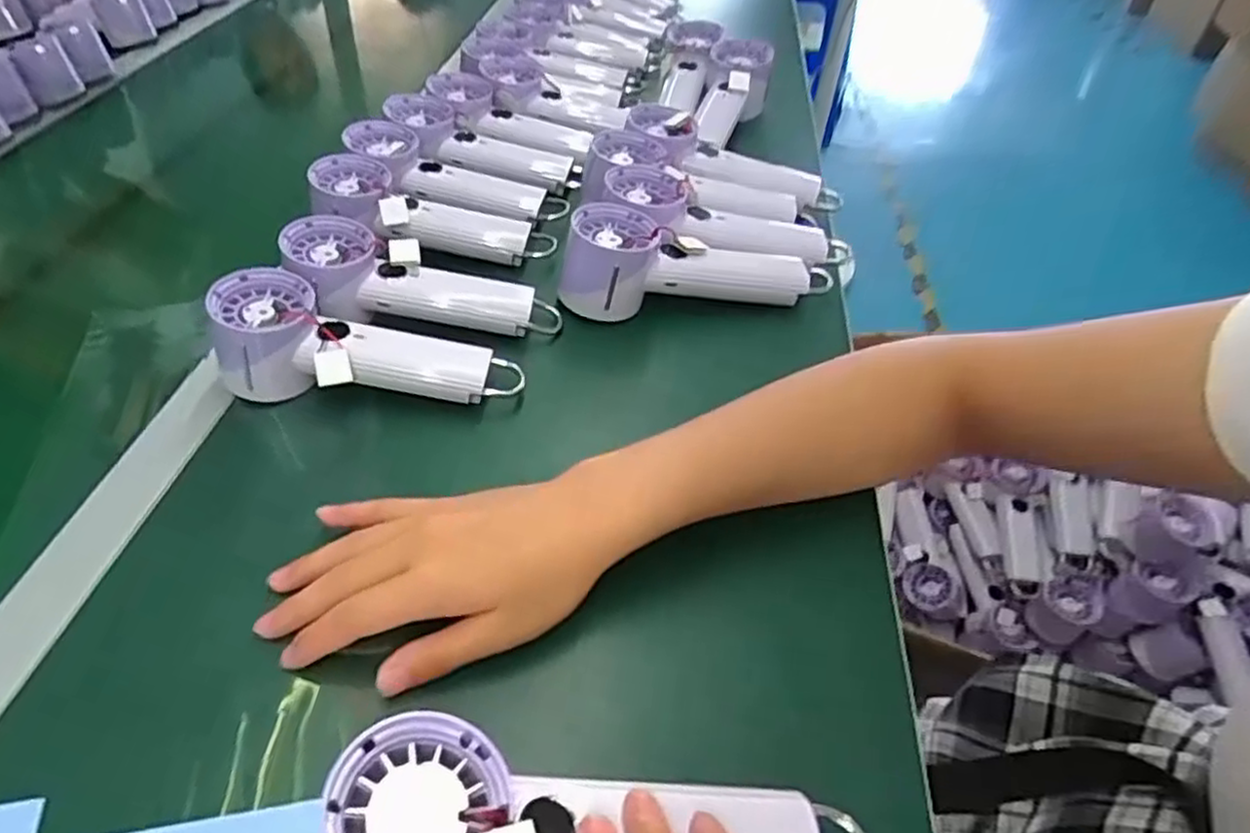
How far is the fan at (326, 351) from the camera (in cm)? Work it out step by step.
Edge pixels: (217, 365), (518, 365)
Actual span ≈ 19.2 cm
Span in pixels = 518 - 217 = 301 px
Focal length ≈ 720 px
Distance = focal length · actual span / span in pixels = 720 · 19.2 / 301 = 45.9 cm
